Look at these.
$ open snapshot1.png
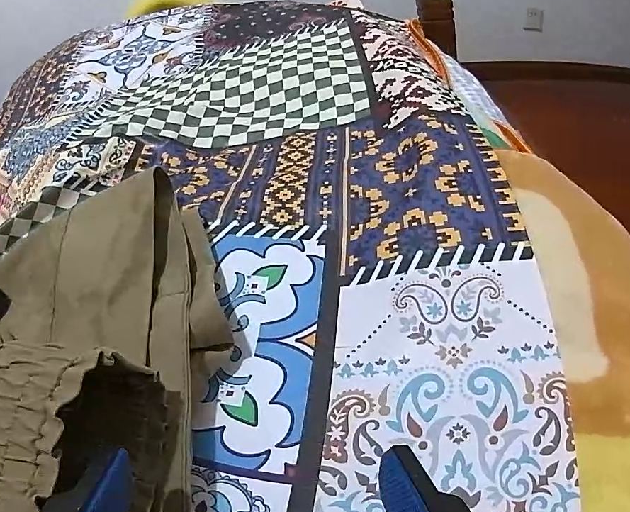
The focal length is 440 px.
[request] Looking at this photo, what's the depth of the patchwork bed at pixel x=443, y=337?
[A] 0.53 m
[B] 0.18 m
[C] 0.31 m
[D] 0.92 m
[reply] B
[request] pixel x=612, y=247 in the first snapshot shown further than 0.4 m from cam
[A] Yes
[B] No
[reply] B
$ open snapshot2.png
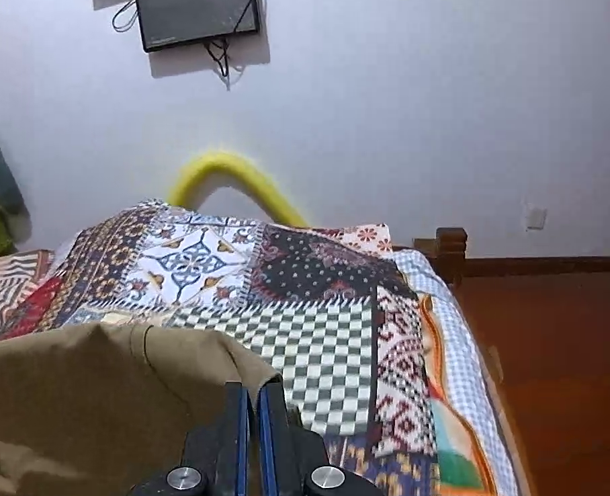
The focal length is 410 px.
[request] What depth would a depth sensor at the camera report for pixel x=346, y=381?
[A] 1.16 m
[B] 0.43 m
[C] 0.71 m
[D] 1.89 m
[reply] B
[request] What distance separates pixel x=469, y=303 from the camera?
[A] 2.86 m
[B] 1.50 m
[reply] B
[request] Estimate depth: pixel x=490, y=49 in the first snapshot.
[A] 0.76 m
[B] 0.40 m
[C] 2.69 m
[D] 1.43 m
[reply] D
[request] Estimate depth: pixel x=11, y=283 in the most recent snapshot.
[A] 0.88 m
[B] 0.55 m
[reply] A
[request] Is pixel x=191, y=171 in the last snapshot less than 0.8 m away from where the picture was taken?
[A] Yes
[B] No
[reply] B
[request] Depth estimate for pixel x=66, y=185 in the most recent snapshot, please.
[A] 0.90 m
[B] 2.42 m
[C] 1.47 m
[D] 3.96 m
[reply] C
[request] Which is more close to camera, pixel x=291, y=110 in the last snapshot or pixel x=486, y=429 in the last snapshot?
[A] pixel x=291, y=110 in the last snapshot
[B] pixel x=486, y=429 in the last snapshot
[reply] B
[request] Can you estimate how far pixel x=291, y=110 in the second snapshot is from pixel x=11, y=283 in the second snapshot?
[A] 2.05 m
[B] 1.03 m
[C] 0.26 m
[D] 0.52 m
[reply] B
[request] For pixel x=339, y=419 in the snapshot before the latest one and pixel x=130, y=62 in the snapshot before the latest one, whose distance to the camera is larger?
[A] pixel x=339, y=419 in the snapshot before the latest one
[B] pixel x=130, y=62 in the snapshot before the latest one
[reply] B
